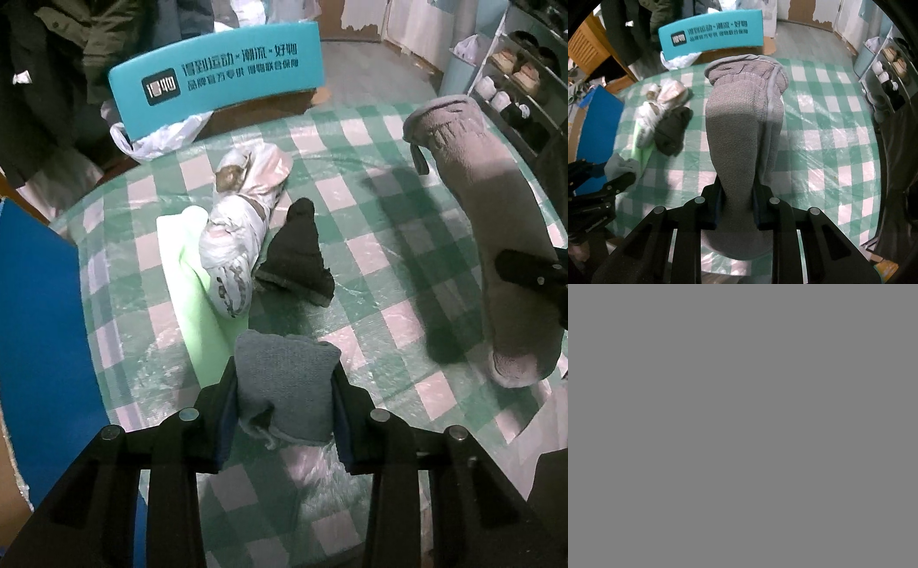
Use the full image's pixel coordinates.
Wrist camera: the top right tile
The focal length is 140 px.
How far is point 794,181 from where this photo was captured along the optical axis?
18.9 cm

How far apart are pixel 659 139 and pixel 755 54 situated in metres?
0.428

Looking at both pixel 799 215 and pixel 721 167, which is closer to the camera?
pixel 799 215

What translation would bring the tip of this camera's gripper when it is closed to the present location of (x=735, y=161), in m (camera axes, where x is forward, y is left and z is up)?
(-0.035, 0.002, 0.022)

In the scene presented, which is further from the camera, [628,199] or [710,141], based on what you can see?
[628,199]

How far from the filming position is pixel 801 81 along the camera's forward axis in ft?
0.748

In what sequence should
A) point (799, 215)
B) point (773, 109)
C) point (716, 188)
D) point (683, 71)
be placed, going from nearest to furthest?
point (799, 215) < point (716, 188) < point (773, 109) < point (683, 71)

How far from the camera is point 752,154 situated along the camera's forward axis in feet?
0.315

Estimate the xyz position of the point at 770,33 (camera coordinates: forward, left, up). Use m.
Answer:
(0.792, -0.264, 0.850)

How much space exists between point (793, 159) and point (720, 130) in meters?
0.149

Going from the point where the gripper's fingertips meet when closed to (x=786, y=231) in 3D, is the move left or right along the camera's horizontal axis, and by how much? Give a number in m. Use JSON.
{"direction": "right", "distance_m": 0.023}

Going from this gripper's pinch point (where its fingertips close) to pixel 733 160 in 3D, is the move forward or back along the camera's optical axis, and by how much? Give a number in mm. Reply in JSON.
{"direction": "back", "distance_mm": 35}

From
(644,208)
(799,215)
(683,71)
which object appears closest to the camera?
(799,215)

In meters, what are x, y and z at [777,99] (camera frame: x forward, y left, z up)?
(0.119, -0.038, 0.039)

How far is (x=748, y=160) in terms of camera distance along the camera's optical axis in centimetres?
9.5

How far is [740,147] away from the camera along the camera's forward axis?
0.308 ft

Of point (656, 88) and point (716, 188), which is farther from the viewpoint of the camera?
point (656, 88)

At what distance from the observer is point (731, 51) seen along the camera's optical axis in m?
0.384

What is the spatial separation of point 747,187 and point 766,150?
0.035m

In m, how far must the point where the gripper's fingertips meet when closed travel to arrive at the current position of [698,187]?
0.104

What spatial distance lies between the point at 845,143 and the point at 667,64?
1.842ft

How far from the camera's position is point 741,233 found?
9.5 cm

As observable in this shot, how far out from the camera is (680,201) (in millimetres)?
194

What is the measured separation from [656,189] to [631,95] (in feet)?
0.842

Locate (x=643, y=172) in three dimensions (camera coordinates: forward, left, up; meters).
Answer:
(0.211, 0.183, -0.059)

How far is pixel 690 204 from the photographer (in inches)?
2.88

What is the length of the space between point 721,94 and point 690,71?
8.25 inches
